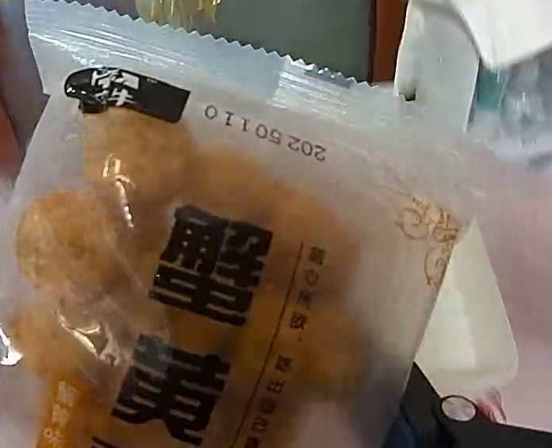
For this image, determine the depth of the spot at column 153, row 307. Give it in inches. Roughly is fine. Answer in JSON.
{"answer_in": 3}

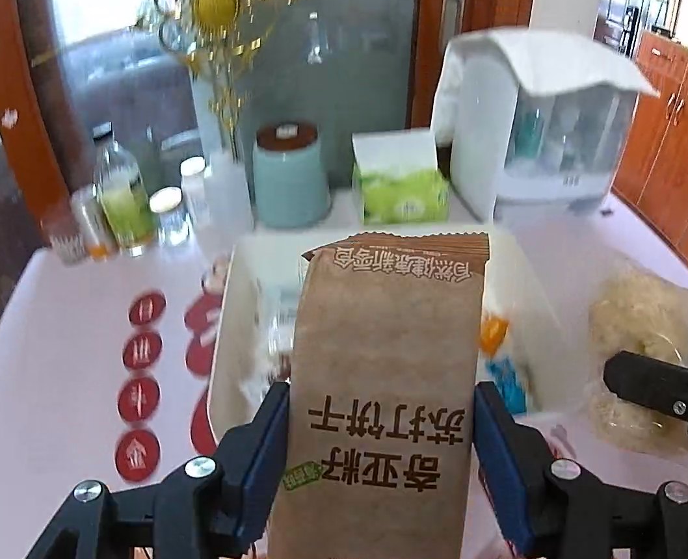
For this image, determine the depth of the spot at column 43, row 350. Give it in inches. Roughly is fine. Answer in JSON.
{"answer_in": 17}

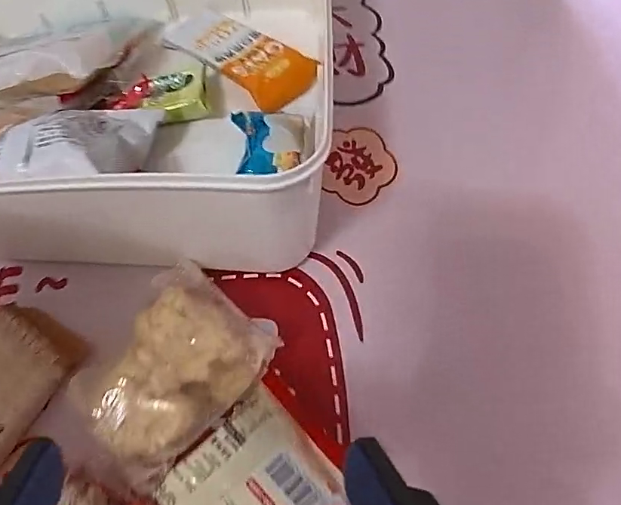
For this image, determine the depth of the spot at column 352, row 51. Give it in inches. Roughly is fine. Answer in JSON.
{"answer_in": 12}

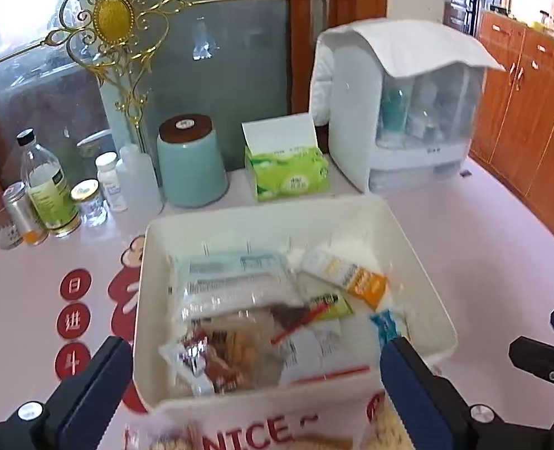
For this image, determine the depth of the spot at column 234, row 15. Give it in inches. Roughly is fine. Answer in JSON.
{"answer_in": 20}

